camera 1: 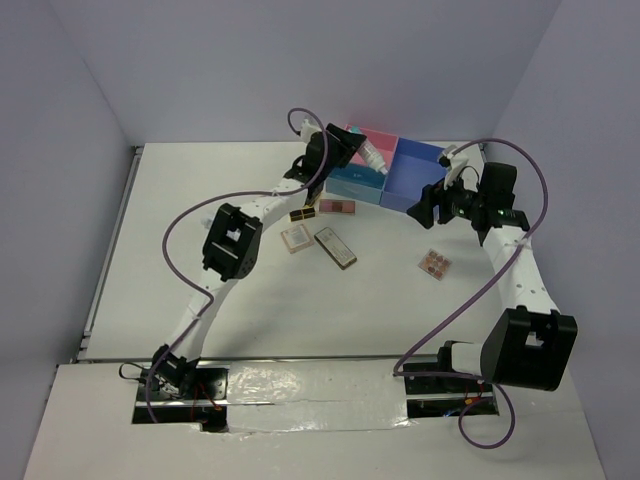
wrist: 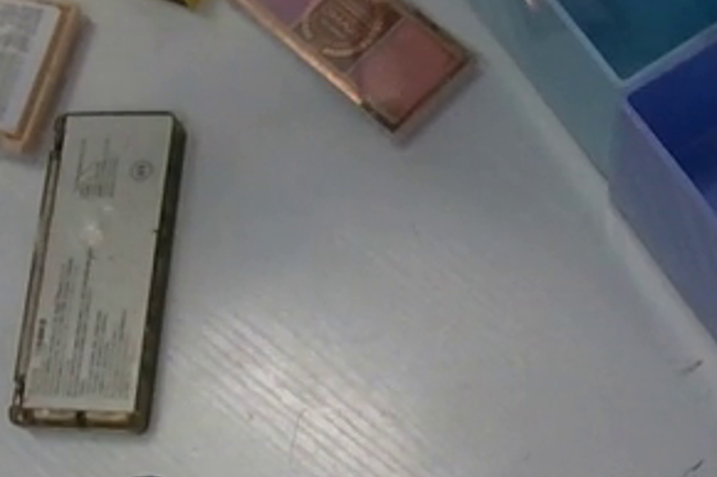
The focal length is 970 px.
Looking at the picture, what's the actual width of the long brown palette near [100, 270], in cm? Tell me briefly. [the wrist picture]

The long brown palette near [100, 270] is approximately 5.5 centimeters in width.

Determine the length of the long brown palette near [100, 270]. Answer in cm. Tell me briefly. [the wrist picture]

Judging from the image, the long brown palette near [100, 270] is about 12.8 centimeters long.

